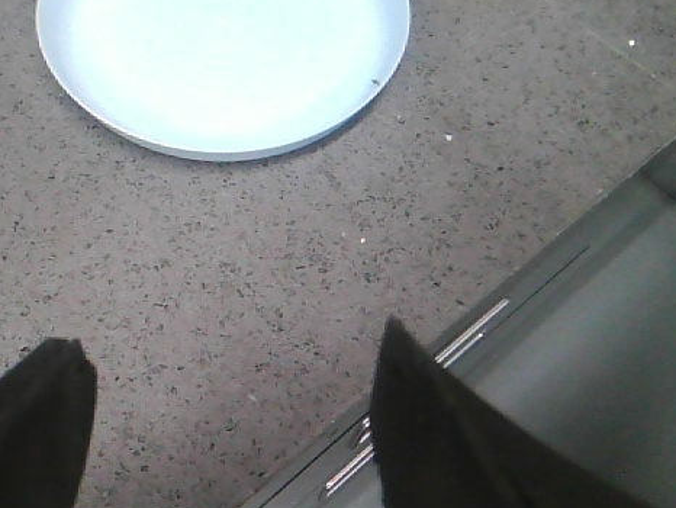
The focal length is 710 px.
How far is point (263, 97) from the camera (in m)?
0.347
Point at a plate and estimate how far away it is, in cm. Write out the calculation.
Position in the image: (221, 35)
Endpoints: (38, 36), (406, 36)
Apparent size = 406 - 38 = 368 px
Real size: about 18.0 cm
Distance from the camera = focal length * real size / apparent size = 710 * 18.0 / 368 = 34.7 cm
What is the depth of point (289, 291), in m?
0.300
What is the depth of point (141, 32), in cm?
37.0
